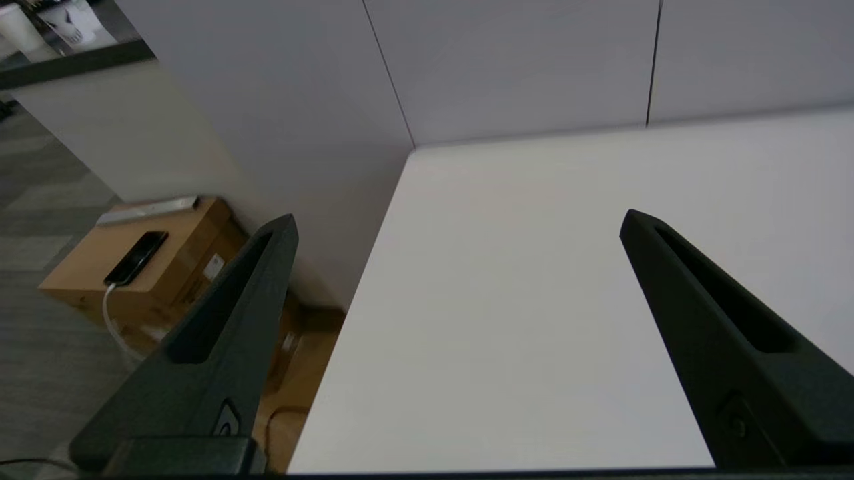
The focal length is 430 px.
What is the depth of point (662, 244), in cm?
10.4
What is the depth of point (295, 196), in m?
1.008
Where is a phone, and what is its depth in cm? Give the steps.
Position in the image: (152, 239)
Edge pixels: (115, 283), (160, 231)
Apparent span = sqrt((160 - 115)**2 + (283 - 231)**2) = 69 px
True span ~ 15.9 cm
Depth = focal length * true span / apparent span = 430 * 15.9 / 69 = 99.1 cm
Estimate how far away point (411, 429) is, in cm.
46.1
